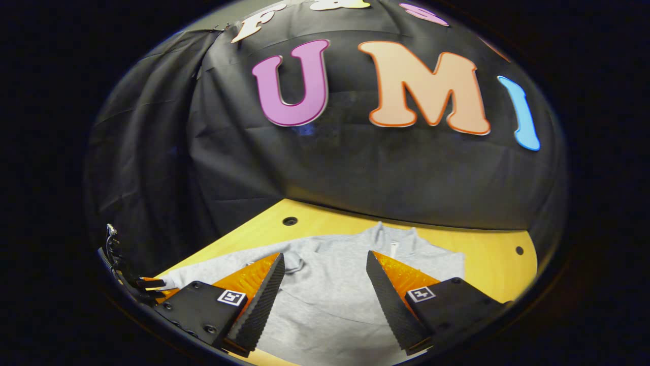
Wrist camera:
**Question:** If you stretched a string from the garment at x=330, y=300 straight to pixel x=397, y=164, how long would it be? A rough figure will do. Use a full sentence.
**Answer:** The direct distance between the garment at x=330, y=300 and pixel x=397, y=164 works out to 39 cm.

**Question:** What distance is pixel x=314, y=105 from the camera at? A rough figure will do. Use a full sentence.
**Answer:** Measured from the camera, pixel x=314, y=105 is 41 cm away.

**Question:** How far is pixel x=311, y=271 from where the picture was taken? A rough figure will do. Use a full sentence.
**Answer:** The distance from the camera to pixel x=311, y=271 is 32 cm.

